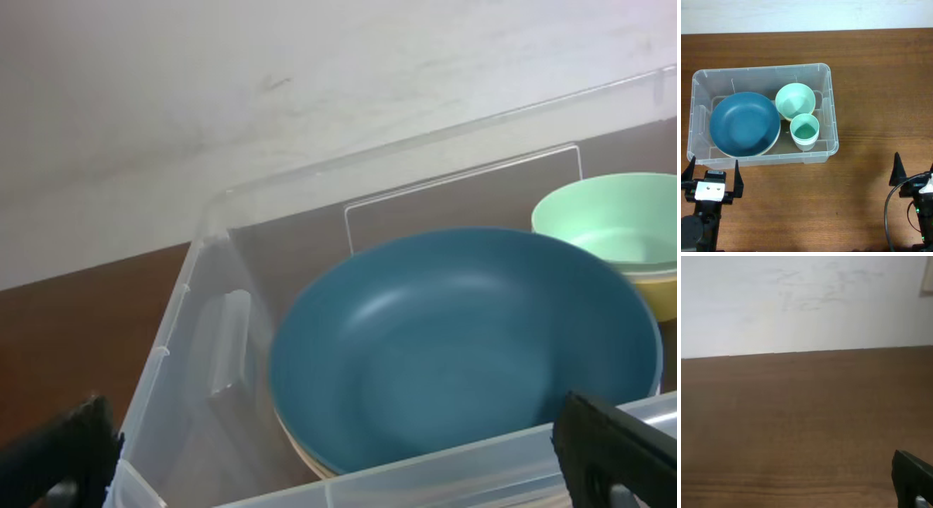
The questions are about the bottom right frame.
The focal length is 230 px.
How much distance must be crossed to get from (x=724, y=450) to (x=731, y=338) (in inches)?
14.10

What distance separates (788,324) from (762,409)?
0.273 metres

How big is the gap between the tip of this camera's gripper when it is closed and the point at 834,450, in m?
0.244

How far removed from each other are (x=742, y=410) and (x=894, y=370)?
0.345 m

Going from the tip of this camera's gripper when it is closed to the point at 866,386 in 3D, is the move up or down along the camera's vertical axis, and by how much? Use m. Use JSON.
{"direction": "up", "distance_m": 0.026}

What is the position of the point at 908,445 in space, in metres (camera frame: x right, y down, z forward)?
(0.138, 0.088, 0.340)

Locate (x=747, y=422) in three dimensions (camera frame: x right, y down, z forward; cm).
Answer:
(-9.9, 6.8, 37.0)

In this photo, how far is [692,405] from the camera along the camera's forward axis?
407 millimetres

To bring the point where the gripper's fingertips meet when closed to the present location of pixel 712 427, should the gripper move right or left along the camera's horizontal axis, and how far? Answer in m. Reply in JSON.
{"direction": "left", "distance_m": 0.140}

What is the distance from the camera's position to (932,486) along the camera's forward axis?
78 millimetres

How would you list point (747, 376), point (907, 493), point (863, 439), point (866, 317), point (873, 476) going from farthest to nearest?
point (866, 317) > point (747, 376) > point (863, 439) > point (873, 476) > point (907, 493)

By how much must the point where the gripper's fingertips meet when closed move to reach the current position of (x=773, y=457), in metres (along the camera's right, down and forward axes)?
(-0.032, 0.070, 0.217)

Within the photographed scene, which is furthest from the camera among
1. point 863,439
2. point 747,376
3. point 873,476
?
point 747,376

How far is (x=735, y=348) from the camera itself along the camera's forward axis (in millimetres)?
604

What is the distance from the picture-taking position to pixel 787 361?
57.7 centimetres

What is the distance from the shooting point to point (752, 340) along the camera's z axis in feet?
1.958

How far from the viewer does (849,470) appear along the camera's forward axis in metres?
0.298

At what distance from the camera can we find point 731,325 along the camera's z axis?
22.49 inches

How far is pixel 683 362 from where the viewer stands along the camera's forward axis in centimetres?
57.3

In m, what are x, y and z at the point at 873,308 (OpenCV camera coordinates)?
(0.162, -0.182, 0.593)

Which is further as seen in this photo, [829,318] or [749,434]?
[829,318]

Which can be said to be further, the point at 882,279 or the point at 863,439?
the point at 882,279

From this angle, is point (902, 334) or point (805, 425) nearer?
point (805, 425)

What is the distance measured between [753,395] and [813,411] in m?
0.124

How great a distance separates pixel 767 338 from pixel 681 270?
262mm

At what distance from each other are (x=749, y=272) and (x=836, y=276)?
204mm

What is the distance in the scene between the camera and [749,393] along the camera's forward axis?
44.6 cm
